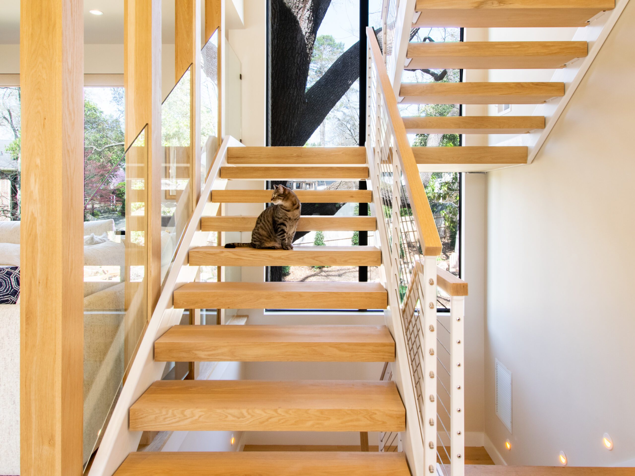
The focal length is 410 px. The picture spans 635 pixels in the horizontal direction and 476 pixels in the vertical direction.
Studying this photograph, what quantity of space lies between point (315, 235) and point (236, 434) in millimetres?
2245

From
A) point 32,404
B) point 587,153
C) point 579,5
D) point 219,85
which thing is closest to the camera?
point 32,404

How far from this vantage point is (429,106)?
15.7 feet

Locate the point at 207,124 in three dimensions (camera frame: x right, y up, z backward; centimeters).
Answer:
(-86, 89, -317)

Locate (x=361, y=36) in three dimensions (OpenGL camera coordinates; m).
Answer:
(0.51, 2.33, -4.70)

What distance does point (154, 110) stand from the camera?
2.08 m

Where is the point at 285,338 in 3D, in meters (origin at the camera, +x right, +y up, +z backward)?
(-0.16, -0.50, -2.03)

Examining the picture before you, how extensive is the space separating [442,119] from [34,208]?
2.64 m

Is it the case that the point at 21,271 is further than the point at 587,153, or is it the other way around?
the point at 587,153

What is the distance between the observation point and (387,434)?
311cm

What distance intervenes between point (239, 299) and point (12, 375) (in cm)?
103

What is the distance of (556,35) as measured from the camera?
302cm

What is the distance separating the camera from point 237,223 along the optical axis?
285cm

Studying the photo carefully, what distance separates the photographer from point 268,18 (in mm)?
4723

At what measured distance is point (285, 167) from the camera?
11.0 feet

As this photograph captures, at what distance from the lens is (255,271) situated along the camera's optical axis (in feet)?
14.6

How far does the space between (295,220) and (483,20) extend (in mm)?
1678

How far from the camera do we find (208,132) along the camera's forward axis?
10.5 ft

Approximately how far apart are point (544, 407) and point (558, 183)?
1821mm

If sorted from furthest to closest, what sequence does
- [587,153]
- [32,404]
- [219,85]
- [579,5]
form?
[219,85], [587,153], [579,5], [32,404]

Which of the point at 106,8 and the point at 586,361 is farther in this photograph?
the point at 106,8

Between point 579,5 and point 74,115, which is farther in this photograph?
point 579,5

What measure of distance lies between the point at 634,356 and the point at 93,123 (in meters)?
4.75
